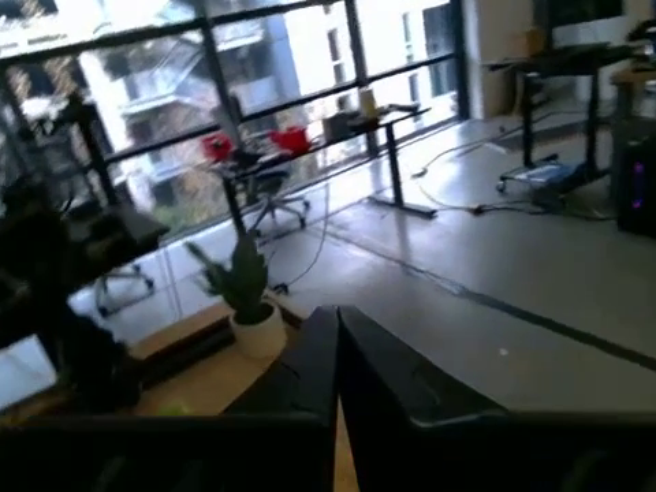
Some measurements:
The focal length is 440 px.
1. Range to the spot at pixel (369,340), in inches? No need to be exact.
3 in
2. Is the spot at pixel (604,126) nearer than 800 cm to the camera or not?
yes
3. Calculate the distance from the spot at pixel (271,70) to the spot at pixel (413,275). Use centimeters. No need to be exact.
237 cm
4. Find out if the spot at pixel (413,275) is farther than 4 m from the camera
no
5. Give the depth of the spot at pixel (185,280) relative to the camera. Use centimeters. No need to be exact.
292 cm
